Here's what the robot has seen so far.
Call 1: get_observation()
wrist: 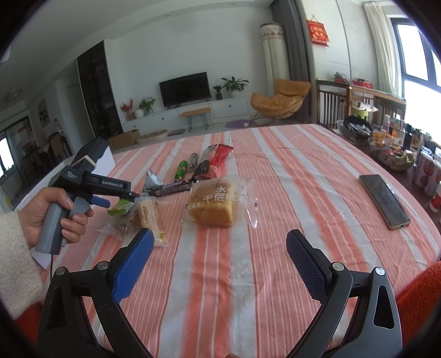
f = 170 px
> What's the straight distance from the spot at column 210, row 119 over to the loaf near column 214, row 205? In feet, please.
I get 8.8 feet.
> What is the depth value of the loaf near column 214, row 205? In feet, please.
Roughly 0.7 feet from the viewpoint.
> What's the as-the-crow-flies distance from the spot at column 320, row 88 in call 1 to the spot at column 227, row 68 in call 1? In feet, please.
5.0 feet or so.
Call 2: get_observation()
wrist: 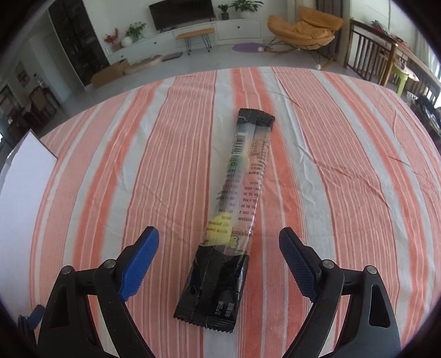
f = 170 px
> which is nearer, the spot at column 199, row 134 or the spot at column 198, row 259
Closer: the spot at column 198, row 259
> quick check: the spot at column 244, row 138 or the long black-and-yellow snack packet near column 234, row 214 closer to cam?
the long black-and-yellow snack packet near column 234, row 214
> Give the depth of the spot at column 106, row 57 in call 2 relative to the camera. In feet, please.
Around 5.6 feet.
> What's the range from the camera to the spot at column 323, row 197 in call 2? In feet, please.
It's roughly 0.4 feet from the lens.
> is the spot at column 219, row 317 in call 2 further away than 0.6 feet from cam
no
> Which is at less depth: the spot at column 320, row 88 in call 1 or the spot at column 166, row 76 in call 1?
That would be the spot at column 320, row 88 in call 1.
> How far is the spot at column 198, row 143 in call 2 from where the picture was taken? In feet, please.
I'd say 0.6 feet.
